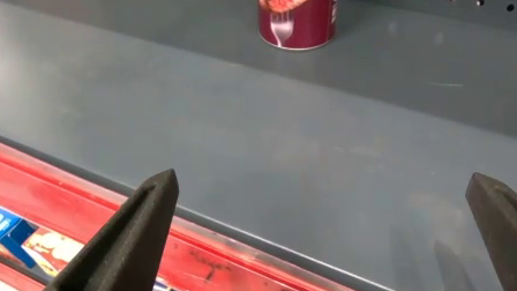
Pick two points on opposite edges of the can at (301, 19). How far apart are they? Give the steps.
Real size: about 5.5 cm
Edges: (259, 19), (335, 19)
Apparent size = 335 - 259 = 76 px
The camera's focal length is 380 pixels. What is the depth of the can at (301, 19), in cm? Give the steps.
Depth = focal length * real size / apparent size = 380 * 5.5 / 76 = 27.5 cm
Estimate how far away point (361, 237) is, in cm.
17.1
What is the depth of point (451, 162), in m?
0.197
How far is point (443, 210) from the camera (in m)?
0.179
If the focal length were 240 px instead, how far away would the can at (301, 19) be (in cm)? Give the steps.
Depth = focal length * real size / apparent size = 240 * 5.5 / 76 = 17.4 cm
